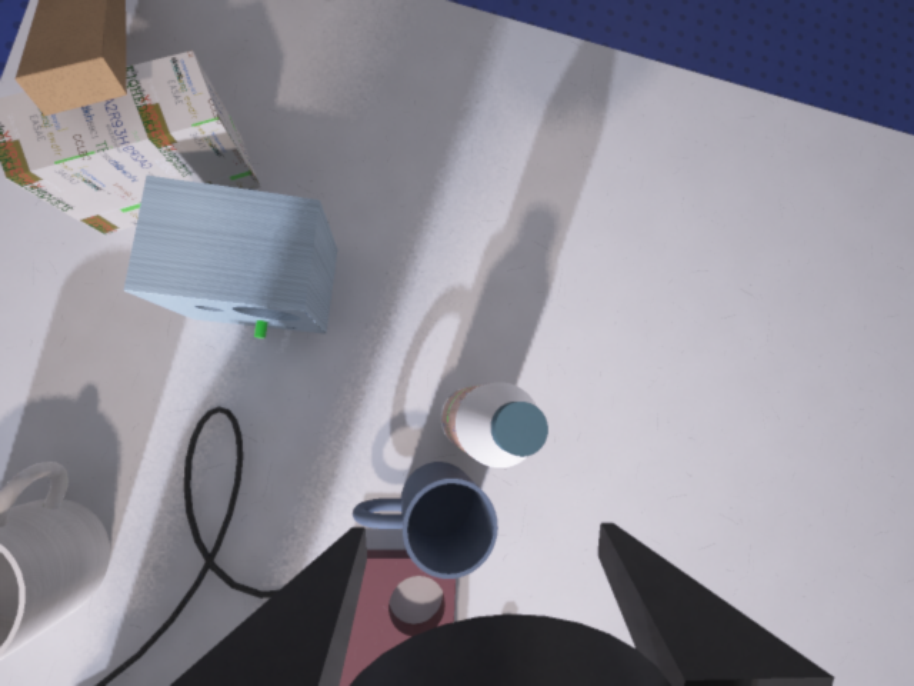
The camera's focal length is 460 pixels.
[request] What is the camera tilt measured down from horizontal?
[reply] 79 deg
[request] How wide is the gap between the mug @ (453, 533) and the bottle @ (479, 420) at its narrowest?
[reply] 1.6 cm
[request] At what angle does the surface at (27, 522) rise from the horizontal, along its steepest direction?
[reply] 90 deg
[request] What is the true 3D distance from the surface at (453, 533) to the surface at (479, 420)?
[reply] 16.4 cm
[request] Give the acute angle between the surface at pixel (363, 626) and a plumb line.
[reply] 90 deg
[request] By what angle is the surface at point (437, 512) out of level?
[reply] 0 deg
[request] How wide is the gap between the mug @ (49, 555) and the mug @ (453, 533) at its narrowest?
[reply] 19.3 cm
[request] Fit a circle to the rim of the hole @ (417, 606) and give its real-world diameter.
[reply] 4.6 cm
